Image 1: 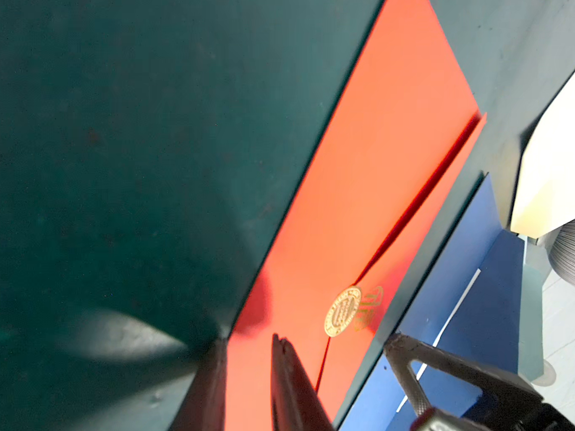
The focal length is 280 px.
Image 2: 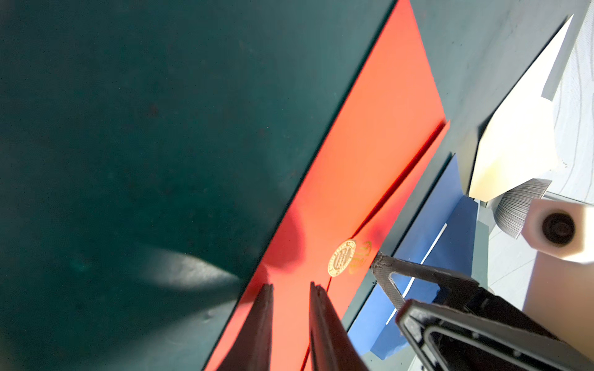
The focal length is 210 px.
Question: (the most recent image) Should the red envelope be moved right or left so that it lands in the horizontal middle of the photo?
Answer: Left

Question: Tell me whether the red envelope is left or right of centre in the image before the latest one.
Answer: Right

